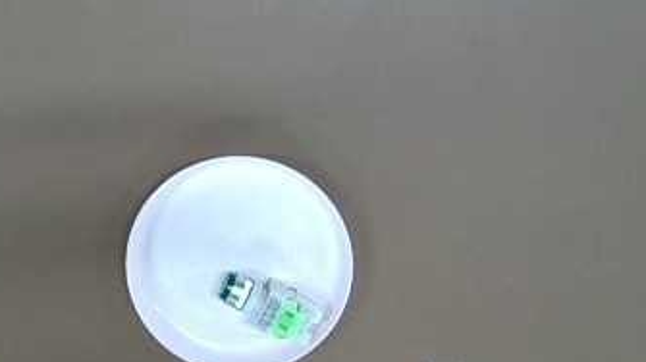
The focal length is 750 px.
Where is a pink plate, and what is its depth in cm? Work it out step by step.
Position in the image: (195, 222)
Edge pixels: (126, 265), (353, 265)
Span in pixels = 353 − 126 = 227 px
Physical span ≈ 18.4 cm
Distance from the camera = focal length × physical span / span in pixels = 750 × 18.4 / 227 = 60.8 cm
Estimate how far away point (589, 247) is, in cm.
61.2
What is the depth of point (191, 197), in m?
0.60
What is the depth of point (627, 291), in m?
0.62
